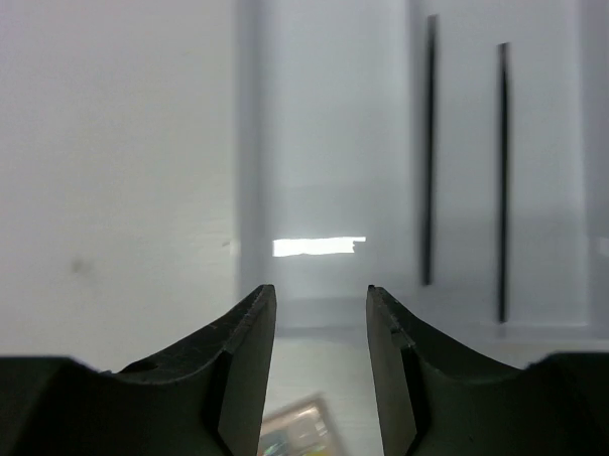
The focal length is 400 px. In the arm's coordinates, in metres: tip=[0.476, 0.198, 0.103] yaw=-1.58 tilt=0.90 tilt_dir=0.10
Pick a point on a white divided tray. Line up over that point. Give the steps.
White divided tray: at (323, 180)
Going straight down, the gripper lands at: (342, 278)
Error right in the picture: about -0.012 m
Error up in the picture: about 0.061 m
Picture right, in the arm's axes = (cos(yaw), sin(yaw)) = (cos(-1.58), sin(-1.58)) = (-0.009, -1.000)
Picture up, in the arm's axes = (-sin(yaw), cos(yaw)) = (1.000, -0.009)
Move = error right * picture right + error up * picture up = -0.012 * (-0.009, -1.000) + 0.061 * (1.000, -0.009) = (0.061, 0.011) m
Target = tip + move = (0.476, 0.198) + (0.061, 0.011) = (0.537, 0.209) m
Length of the move = sqrt(0.061^2 + 0.011^2) = 0.062 m
Already lined up (within 0.02 m)? 0.062 >= 0.02, so no
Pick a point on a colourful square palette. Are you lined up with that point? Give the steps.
Colourful square palette: at (297, 452)
Going straight down, the gripper lands at: (342, 278)
Error right in the picture: about -0.029 m
Error up in the picture: about -0.109 m
Picture right, in the arm's axes = (cos(yaw), sin(yaw)) = (cos(-1.58), sin(-1.58)) = (-0.009, -1.000)
Picture up, in the arm's axes = (-sin(yaw), cos(yaw)) = (1.000, -0.009)
Move = error right * picture right + error up * picture up = -0.029 * (-0.009, -1.000) + (-0.109) * (1.000, -0.009) = (-0.109, 0.030) m
Target = tip + move = (0.476, 0.198) + (-0.109, 0.030) = (0.367, 0.228) m
Length of the move = sqrt((-0.109)^2 + 0.030^2) = 0.113 m
Lined up (within 0.02 m)? 0.113 >= 0.02, so no
